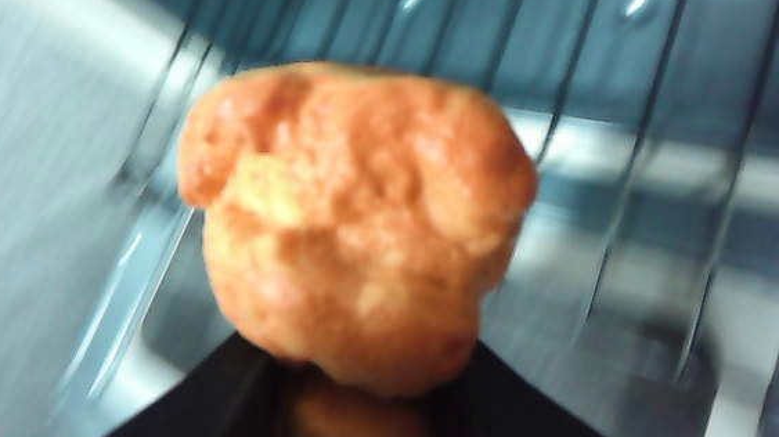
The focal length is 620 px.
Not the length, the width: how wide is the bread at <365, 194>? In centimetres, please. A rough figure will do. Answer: ~5cm
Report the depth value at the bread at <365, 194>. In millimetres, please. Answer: ~80mm
